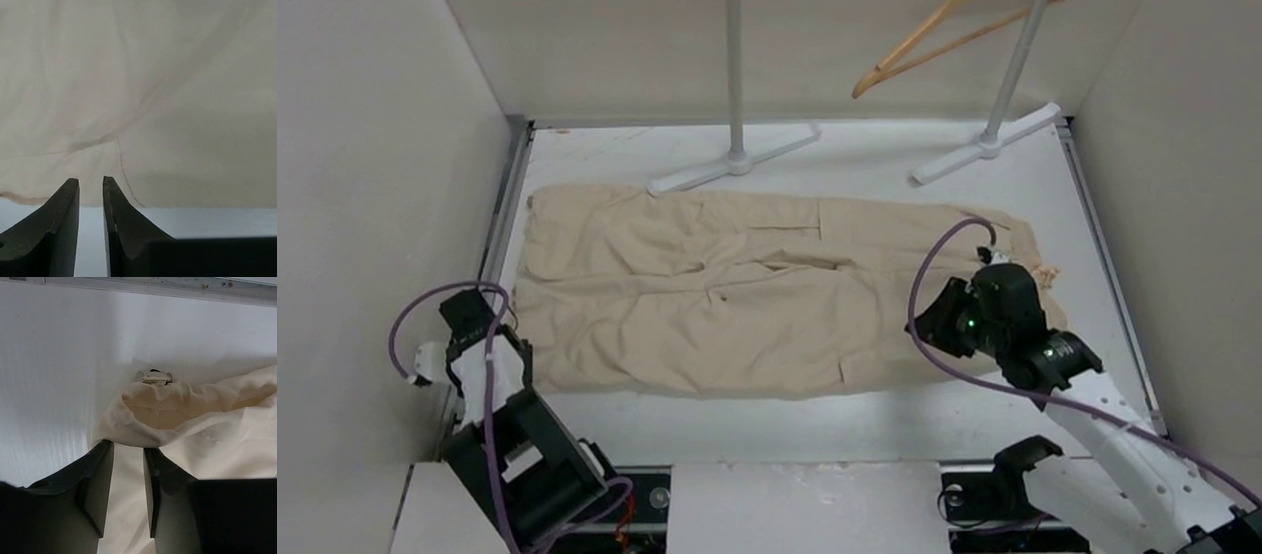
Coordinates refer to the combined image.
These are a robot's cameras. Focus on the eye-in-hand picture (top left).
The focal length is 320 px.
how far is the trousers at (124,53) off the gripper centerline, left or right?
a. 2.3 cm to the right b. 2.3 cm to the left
a. 2.3 cm to the right

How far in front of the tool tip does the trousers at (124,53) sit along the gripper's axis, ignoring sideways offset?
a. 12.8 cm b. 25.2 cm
a. 12.8 cm

